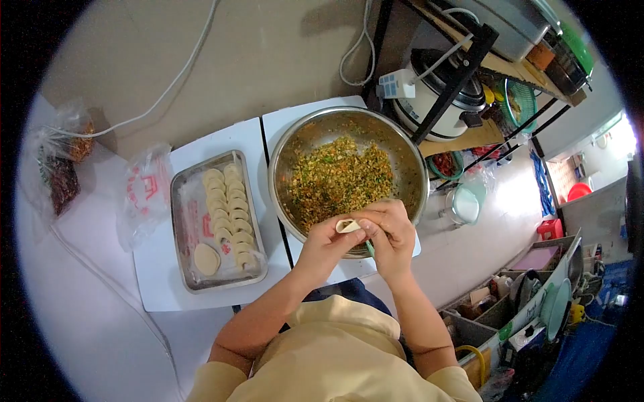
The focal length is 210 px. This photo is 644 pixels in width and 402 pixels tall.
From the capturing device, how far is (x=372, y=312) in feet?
1.30

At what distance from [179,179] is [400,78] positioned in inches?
25.98

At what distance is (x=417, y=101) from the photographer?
457mm

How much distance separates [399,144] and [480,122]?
0.869ft

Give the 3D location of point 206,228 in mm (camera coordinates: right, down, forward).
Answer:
(-340, 60, 501)

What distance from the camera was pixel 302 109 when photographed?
23.18 inches

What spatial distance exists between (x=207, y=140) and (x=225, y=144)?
0.249 feet

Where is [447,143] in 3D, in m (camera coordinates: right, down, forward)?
(0.404, -0.215, 0.586)

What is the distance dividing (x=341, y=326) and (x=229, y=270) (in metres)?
0.32

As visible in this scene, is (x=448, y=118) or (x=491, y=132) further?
(x=491, y=132)

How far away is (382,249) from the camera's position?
0.26 metres

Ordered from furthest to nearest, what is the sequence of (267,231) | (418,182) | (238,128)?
(238,128) > (267,231) > (418,182)

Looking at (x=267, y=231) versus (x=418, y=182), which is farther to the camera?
(x=267, y=231)

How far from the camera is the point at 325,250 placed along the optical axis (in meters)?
0.27

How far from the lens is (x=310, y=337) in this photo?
0.906 feet

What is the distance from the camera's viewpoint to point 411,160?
0.47m

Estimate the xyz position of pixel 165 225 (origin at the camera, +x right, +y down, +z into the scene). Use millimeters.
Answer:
(-469, 52, 455)

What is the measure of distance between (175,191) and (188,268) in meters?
0.23

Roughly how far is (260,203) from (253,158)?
13.6cm

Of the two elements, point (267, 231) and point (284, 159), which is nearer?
point (284, 159)

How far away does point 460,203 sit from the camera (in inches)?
47.72

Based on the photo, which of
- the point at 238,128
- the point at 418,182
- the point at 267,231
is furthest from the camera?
the point at 238,128

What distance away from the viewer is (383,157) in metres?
0.53
